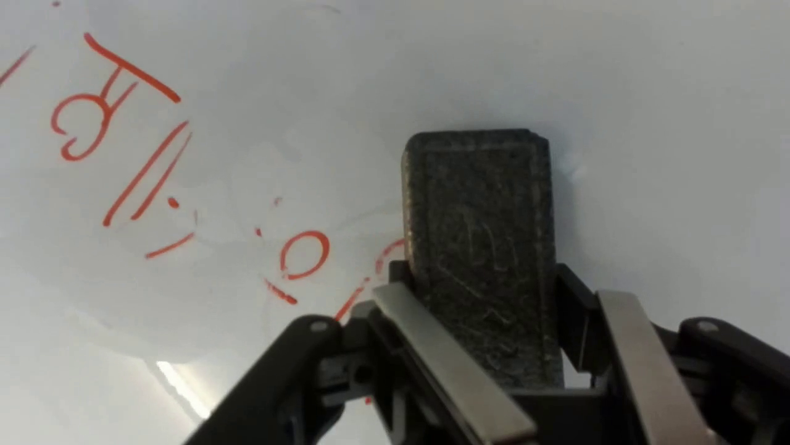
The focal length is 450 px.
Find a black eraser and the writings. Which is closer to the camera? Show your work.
Black eraser: at (478, 184), depth ≈ 15.3 cm
Writings: at (142, 175), depth ≈ 18.9 cm
Compare the depths: 15.3 < 18.9
Closer: black eraser
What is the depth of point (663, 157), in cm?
17.6
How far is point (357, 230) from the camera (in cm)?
18.3
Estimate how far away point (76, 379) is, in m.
0.191
